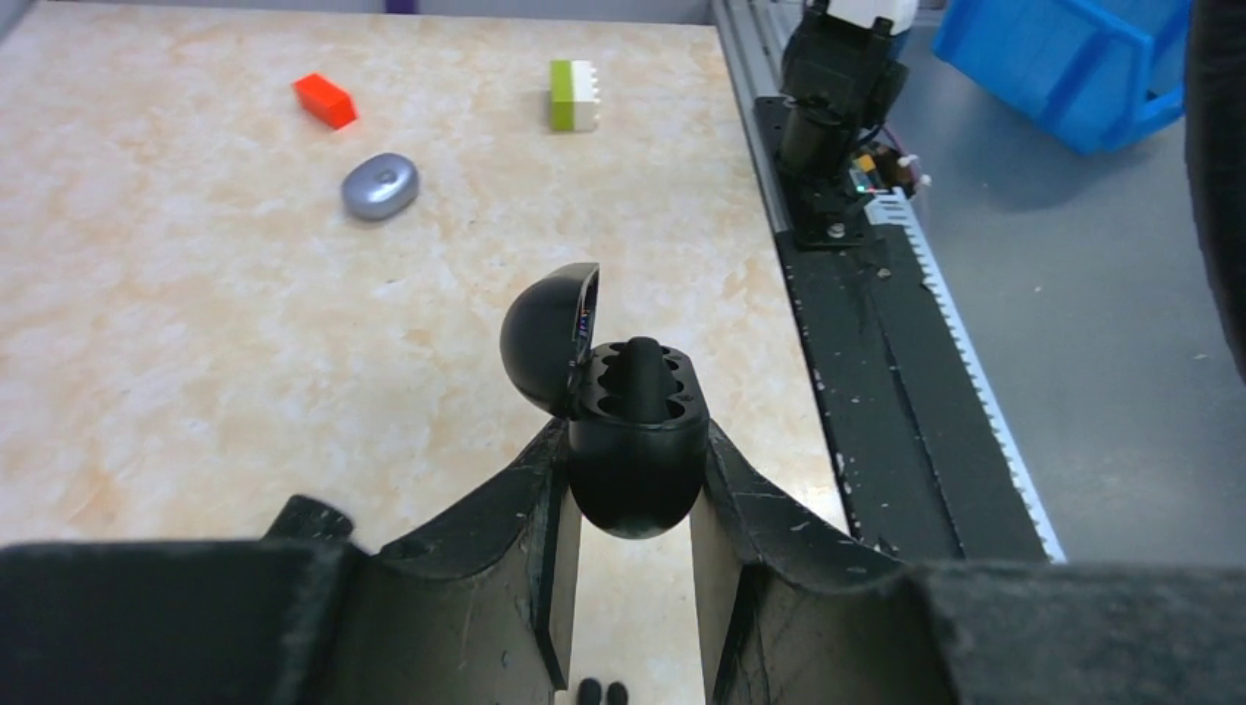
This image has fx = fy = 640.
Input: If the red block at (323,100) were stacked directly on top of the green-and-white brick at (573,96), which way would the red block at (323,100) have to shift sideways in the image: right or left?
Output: Right.
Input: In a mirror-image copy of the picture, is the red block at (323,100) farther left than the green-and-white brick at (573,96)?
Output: No.
